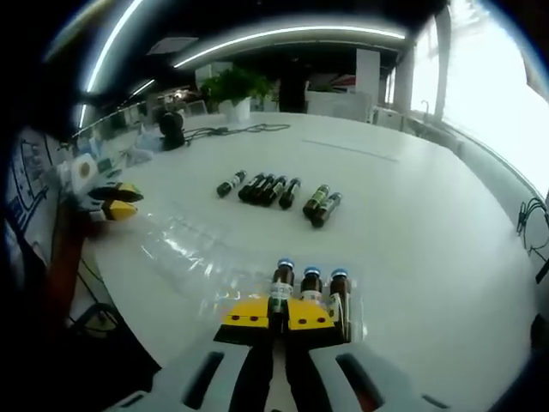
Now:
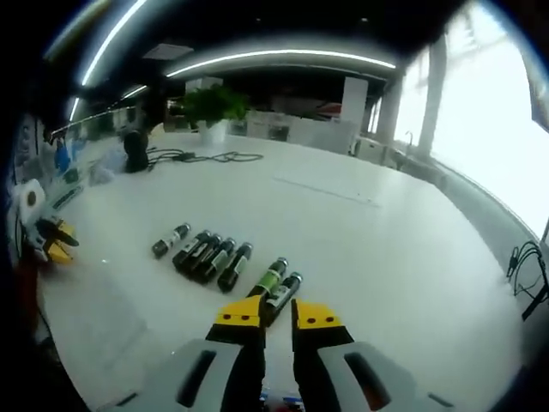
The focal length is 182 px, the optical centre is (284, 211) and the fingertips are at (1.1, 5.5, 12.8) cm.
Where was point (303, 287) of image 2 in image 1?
[342, 204]
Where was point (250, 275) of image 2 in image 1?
[303, 196]
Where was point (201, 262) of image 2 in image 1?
[263, 191]
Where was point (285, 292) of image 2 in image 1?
[331, 202]
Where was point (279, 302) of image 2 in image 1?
[328, 208]
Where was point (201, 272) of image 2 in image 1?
[265, 197]
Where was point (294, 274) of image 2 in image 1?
[336, 193]
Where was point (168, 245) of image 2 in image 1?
[231, 185]
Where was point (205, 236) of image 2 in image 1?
[262, 176]
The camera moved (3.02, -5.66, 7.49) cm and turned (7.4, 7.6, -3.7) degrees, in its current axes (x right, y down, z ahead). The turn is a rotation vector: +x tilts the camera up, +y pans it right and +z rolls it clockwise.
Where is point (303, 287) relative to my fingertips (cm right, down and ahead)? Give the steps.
In image 1: (342, 204)
Lens distortion: too large to triangulate
Depth by eye ≈ 19.1 cm
Right of the camera ≈ 2.1 cm
Down from the camera ≈ 8.6 cm
Offset = (right, down, depth) − fingertips = (2.1, 8.6, 19.1) − (1.1, 5.5, 12.8) = (1.0, 3.1, 6.3) cm
Between the fingers? no
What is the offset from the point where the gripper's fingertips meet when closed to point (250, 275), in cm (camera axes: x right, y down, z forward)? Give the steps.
In image 1: (303, 196)
Lens distortion: small
Corrected for the turn = (303, 196) rotated by (-7.4, -7.6, 3.7) degrees = (279, 220)
Shift in y = 220 − 275 = -55 px
Pixels from centre = 220 − 211 = 9 px
Depth = (focal length × move down − pixels from centre × move ahead) ÷ shift = (182 × (-5.66) − 9 × 7.49) ÷ (-55) = (-1030.12 − 67.41) ÷ (-55) = -1097.53 ÷ (-55) = 20.0 cm
Right of the camera ≈ -3.9 cm
Down from the camera ≈ 7.4 cm
Offset = (right, down, depth) − fingertips = (-3.9, 7.4, 20.0) − (1.1, 5.5, 12.8) = (-5.0, 1.9, 7.2) cm
Between the fingers? no
